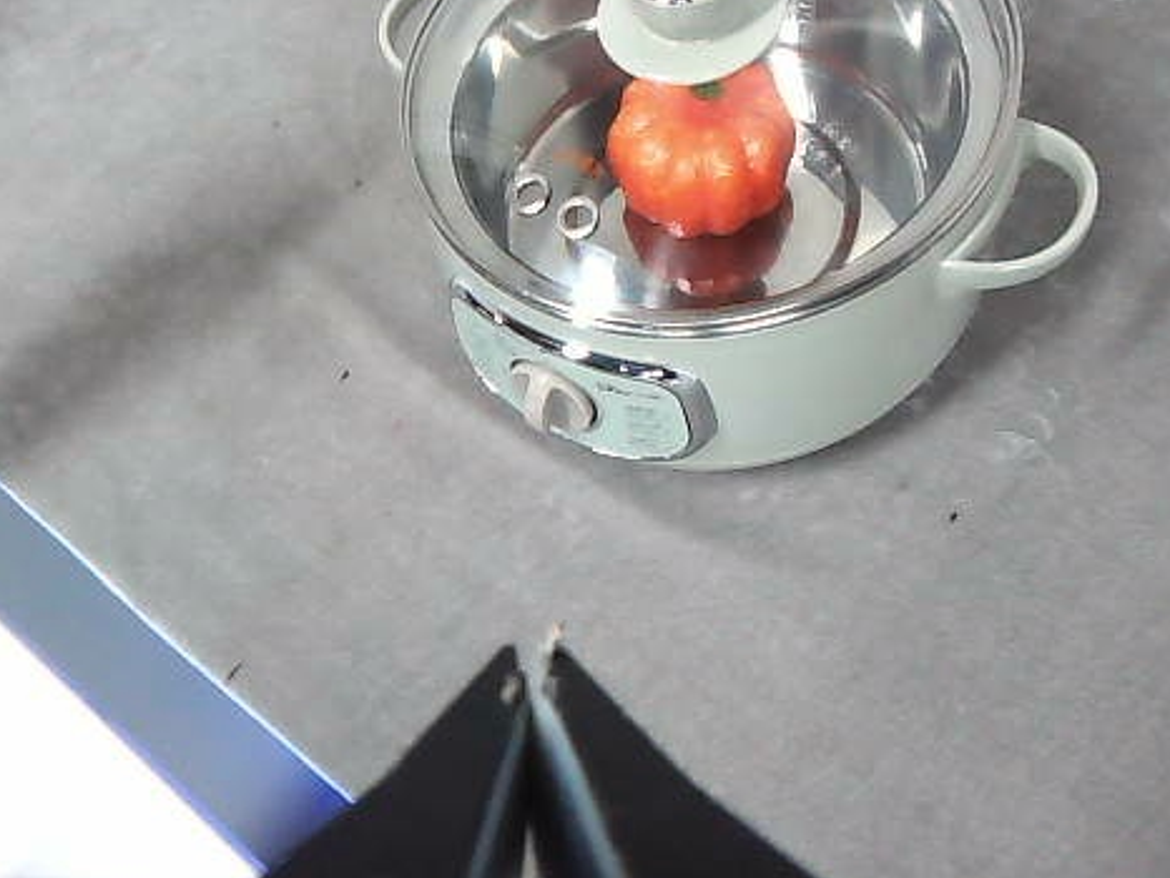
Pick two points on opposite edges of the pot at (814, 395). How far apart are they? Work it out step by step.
True size ≈ 23.6 cm
Edge pixels: (449, 284), (1015, 13)
Size in pixels = √((1015 - 449)² + (284 - 13)²) = 628 px
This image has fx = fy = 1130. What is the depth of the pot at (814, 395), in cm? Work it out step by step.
Depth = focal length × true size / size in pixels = 1130 × 23.6 / 628 = 42.5 cm
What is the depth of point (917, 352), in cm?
45.5
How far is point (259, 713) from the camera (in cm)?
51.1
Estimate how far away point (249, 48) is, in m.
0.69
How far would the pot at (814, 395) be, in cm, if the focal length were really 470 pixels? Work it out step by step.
Depth = focal length × true size / size in pixels = 470 × 23.6 / 628 = 17.7 cm
